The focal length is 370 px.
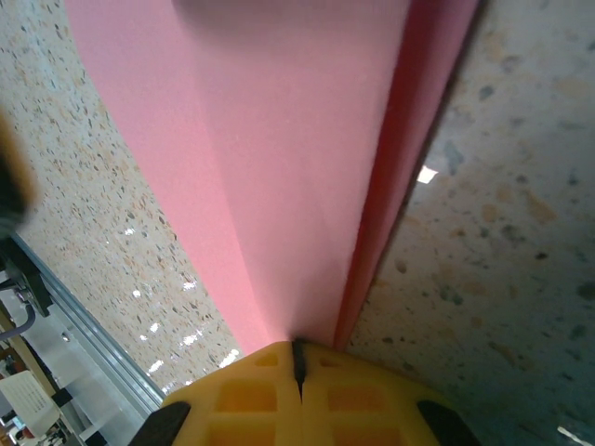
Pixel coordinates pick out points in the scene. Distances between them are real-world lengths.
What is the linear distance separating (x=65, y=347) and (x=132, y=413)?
14.4 centimetres

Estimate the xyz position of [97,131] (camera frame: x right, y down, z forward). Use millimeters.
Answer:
(-62, -30, 112)

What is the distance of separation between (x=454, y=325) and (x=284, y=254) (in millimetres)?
36

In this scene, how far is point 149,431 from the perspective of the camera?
0.181 feet

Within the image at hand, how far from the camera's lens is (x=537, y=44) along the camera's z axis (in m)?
0.037

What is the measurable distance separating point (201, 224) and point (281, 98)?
4.7cm

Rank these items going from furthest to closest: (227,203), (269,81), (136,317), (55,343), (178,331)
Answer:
(55,343), (136,317), (178,331), (227,203), (269,81)

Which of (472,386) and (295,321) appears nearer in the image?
(472,386)

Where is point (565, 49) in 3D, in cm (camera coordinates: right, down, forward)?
(2.7, -1.8, 3.6)

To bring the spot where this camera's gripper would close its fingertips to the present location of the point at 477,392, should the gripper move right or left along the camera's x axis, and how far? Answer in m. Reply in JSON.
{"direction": "right", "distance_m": 0.030}

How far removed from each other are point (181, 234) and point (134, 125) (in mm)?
32

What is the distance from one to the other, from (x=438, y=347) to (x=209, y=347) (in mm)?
92

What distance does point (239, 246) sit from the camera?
0.292 ft

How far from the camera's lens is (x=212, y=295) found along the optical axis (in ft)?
0.363

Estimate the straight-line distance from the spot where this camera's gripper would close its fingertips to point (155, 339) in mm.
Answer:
108

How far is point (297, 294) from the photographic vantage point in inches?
3.21

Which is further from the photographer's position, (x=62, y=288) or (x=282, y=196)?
(x=62, y=288)

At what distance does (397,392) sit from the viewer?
2.57 inches

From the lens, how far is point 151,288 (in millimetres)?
145

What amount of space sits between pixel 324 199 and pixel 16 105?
156mm

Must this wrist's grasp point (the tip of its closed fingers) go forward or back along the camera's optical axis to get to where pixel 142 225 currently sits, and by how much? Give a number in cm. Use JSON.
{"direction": "forward", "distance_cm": 2.9}

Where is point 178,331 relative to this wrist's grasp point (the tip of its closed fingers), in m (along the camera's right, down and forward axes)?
(-0.050, 0.008, 0.054)

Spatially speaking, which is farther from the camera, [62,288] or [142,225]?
[62,288]

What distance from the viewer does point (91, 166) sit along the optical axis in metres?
0.127

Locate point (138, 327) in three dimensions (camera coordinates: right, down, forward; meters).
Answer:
(-0.081, 0.051, 0.183)

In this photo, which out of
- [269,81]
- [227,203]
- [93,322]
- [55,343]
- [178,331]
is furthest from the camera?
[55,343]

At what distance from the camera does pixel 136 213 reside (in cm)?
12.1
